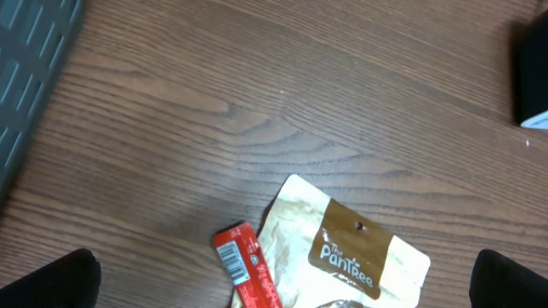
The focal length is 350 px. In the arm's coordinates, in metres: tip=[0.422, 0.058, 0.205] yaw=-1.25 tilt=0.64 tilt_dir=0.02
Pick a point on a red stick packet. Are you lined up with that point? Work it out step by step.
Red stick packet: pixel (236, 241)
Where the gripper would land, going straight down: (224, 222)
Error right in the picture ≈ 0.009 m
Error up in the picture ≈ -0.015 m
Picture right, in the arm's axes = (cos(yaw), sin(yaw)) = (cos(-1.25), sin(-1.25)) = (0.315, -0.949)
Picture up, in the arm's axes = (-sin(yaw), cos(yaw)) = (0.949, 0.315)
Move = error right × picture right + error up × picture up = 0.009 × (0.315, -0.949) + (-0.015) × (0.949, 0.315) = (-0.011, -0.013) m
Target = tip + move = (0.422, 0.058) + (-0.011, -0.013) = (0.411, 0.045) m
Distance to move = √((-0.011)² + (-0.013)²) = 0.017 m
Lined up (within 0.02 m)? 0.017 < 0.02, so yes
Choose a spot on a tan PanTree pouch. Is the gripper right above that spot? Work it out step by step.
Tan PanTree pouch: pixel (348, 272)
Where the gripper would land, going straight down: (224, 222)
Error right in the picture ≈ 0.101 m
Error up in the picture ≈ -0.040 m
Picture right, in the arm's axes = (cos(yaw), sin(yaw)) = (cos(-1.25), sin(-1.25)) = (0.315, -0.949)
Picture up, in the arm's axes = (-sin(yaw), cos(yaw)) = (0.949, 0.315)
Move = error right × picture right + error up × picture up = 0.101 × (0.315, -0.949) + (-0.040) × (0.949, 0.315) = (-0.006, -0.108) m
Target = tip + move = (0.422, 0.058) + (-0.006, -0.108) = (0.416, -0.050) m
Distance to move = √((-0.006)² + (-0.108)²) = 0.108 m
Lined up (within 0.02 m)? 0.108 ≥ 0.02, so no
